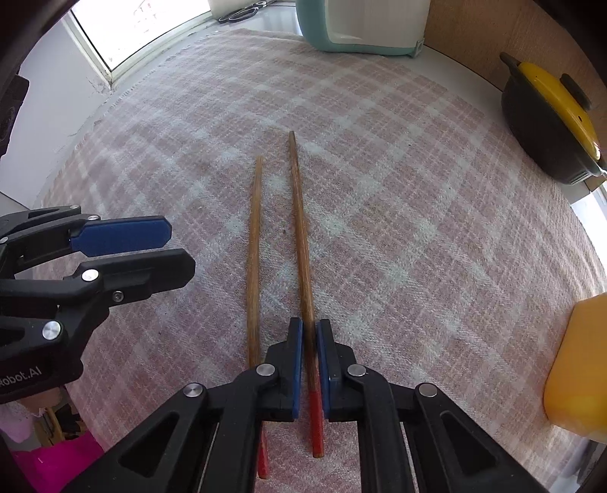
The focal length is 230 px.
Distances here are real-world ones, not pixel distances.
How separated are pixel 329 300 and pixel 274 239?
0.161 feet

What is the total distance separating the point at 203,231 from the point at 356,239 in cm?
10.0

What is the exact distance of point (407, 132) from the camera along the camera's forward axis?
15.5 cm

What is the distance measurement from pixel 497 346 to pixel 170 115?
361 millimetres

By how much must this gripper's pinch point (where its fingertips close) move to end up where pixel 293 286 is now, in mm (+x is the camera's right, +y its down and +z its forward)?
(-8, -24, 5)

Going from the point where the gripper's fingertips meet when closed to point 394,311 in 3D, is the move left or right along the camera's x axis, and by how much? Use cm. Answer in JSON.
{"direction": "right", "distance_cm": 5.0}

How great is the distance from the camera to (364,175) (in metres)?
0.148

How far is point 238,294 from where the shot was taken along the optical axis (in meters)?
0.135

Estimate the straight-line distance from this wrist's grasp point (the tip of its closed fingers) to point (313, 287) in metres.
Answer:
0.023

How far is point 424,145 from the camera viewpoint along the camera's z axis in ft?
0.498

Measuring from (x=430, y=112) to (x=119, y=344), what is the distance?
0.333 metres

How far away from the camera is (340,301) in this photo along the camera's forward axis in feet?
0.427

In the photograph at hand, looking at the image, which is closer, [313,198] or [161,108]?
[313,198]

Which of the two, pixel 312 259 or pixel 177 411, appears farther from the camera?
pixel 312 259

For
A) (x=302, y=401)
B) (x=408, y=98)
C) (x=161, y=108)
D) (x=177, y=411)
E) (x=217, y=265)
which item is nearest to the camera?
(x=177, y=411)

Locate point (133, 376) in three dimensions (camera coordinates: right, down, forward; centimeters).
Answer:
(-13.0, 8.5, 12.5)

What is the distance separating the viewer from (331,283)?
5.23 inches

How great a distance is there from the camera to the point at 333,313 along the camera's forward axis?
0.423ft

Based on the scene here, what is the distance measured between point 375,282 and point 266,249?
0.067 m

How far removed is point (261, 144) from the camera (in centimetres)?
16.0

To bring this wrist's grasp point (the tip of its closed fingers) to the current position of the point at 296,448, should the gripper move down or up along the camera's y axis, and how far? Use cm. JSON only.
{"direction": "down", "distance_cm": 7.7}

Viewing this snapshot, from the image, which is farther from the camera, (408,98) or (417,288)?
(408,98)

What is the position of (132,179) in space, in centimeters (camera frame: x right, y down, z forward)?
(-16.4, -7.9, 16.5)

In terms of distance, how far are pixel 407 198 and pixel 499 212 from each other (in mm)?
85

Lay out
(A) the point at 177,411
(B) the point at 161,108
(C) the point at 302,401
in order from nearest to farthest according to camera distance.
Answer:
(A) the point at 177,411 < (C) the point at 302,401 < (B) the point at 161,108

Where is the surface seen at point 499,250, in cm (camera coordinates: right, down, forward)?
(14.4, -1.0, 12.9)

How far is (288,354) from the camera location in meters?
0.088
